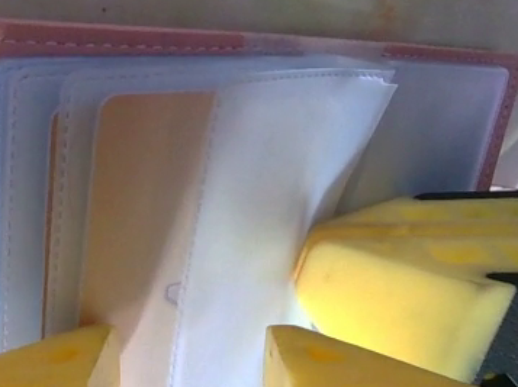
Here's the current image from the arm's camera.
(1) How far is the yellowish card @ (141, 213) from the end effector fingertips?
Solution: ~0.020 m
